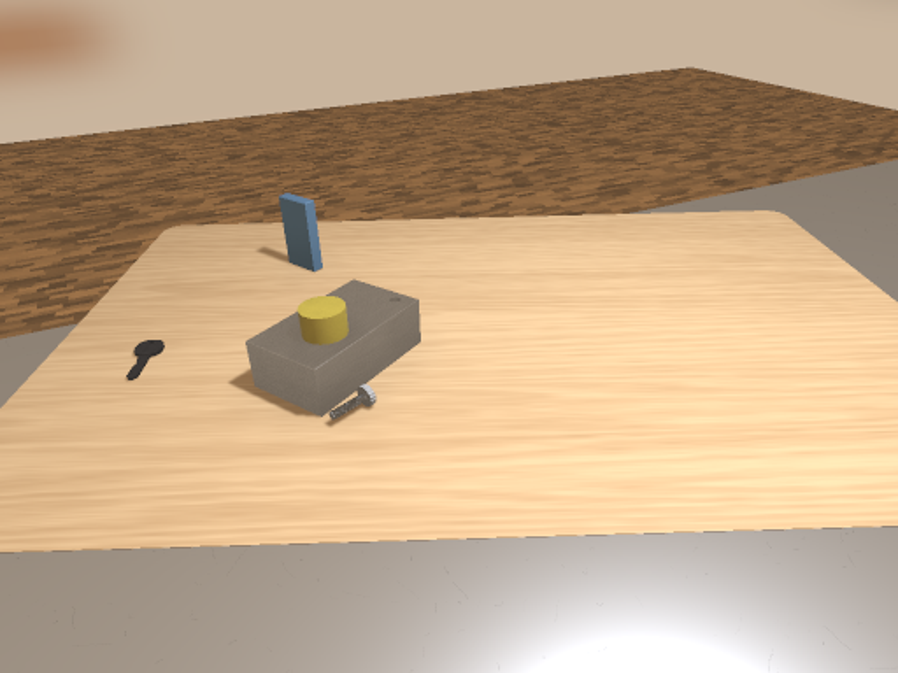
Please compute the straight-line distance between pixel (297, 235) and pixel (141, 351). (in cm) 17
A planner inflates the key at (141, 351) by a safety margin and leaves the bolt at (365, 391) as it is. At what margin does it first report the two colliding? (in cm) 15
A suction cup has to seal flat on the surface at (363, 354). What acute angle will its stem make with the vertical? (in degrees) 90
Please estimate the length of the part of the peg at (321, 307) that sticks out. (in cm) 2
